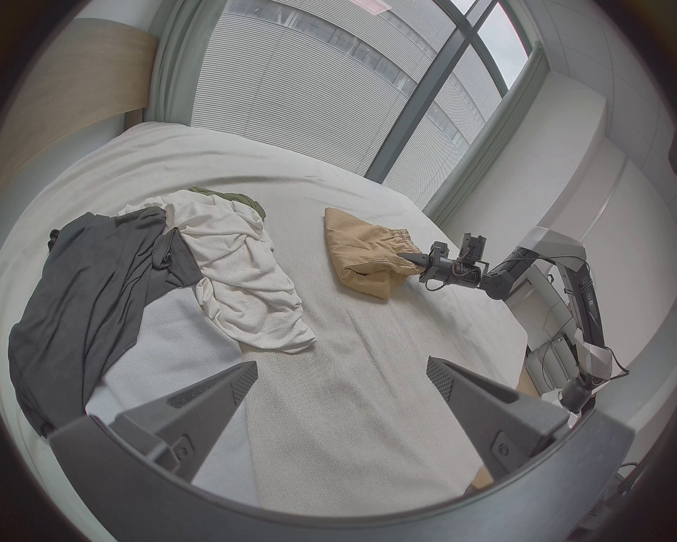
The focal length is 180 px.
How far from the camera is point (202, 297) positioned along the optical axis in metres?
0.174

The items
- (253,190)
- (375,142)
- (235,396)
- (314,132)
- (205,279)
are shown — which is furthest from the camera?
(375,142)

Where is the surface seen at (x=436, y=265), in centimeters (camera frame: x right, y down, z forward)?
(21.9, -1.2, 37.6)

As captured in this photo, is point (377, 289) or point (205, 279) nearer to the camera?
point (205, 279)

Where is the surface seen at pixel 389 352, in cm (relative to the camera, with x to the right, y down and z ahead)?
(8.5, 13.6, 28.2)

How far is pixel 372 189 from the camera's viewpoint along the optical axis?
1061mm

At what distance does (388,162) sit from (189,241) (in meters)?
1.451

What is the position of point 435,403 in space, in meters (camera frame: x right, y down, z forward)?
(0.163, 0.222, 0.241)

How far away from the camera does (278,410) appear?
0.159 m

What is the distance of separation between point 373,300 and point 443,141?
167.1 cm

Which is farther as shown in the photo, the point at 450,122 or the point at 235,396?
the point at 450,122

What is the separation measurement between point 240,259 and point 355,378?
22.5 cm

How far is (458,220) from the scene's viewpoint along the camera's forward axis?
178.8 centimetres

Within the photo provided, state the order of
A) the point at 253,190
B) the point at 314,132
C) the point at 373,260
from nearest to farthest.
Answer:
the point at 373,260, the point at 253,190, the point at 314,132

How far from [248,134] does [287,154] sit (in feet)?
1.146

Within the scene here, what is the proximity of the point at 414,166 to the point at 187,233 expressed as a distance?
1676 mm

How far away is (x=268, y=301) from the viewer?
0.744 ft

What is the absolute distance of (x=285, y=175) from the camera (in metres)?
0.571

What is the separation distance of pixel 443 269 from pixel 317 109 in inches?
47.51

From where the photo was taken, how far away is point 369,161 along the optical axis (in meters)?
1.326

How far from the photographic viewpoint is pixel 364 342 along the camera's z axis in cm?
27.7

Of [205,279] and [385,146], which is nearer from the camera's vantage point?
[205,279]

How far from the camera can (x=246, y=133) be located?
0.856m
